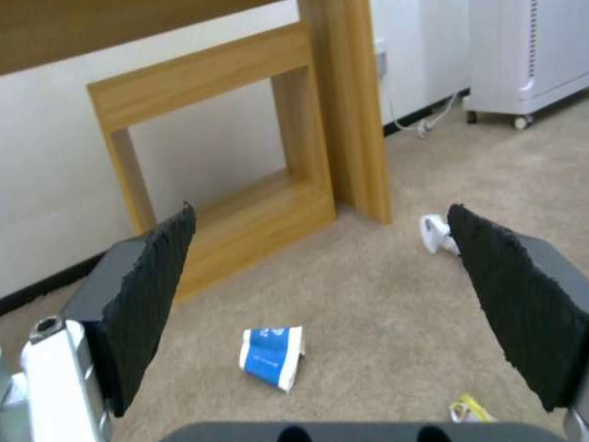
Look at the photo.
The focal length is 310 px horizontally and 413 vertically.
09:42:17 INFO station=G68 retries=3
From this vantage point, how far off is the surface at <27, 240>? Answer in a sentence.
I'd say 1.112 metres.
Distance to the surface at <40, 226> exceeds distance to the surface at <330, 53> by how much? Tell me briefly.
0.227 metres behind.
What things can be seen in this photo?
Wooden furniture, a blue and white cup-like item, a white object, a yellow scrap, a white unit on casters, gripper fingers
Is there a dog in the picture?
No, there is no dog in the picture.
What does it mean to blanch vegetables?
Boil briefly, then chill in ice water
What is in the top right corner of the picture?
A white boxy unit on casters
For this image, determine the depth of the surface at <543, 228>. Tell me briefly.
Depth: 0.715 metres.
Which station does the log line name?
The log line names station G68.
